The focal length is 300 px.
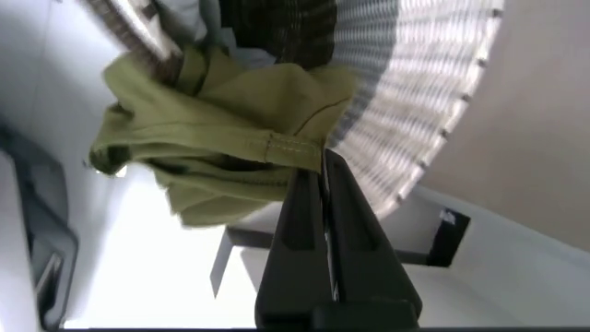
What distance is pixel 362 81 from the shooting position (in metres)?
0.454

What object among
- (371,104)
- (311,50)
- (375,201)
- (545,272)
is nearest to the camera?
(375,201)

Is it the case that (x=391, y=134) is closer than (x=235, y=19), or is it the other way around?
(x=391, y=134)

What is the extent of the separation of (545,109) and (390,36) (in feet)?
1.802

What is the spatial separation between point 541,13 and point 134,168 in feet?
3.415

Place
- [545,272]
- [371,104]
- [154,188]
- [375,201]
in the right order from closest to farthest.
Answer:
[375,201]
[371,104]
[154,188]
[545,272]

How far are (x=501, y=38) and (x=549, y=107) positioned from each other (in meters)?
0.240

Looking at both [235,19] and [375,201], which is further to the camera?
[235,19]

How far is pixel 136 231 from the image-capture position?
670mm

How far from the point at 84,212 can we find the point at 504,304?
1095 mm

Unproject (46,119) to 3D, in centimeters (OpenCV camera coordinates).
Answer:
(-45.5, -8.6, 54.6)

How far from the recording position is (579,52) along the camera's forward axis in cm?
66.2

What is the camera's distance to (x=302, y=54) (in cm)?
58.9

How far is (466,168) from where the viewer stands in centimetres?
83.0

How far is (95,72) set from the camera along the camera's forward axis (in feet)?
1.818

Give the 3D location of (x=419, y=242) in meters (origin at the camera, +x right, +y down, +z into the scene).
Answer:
(0.454, 0.270, 1.051)

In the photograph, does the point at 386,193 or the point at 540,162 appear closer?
the point at 386,193

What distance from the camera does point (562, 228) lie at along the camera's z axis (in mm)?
640

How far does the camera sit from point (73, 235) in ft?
1.979

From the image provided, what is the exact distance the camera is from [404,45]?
391mm

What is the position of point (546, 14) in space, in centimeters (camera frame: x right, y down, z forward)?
(63.0, -37.5, 72.5)

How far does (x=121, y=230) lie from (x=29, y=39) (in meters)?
0.396

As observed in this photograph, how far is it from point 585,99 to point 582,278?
410 millimetres
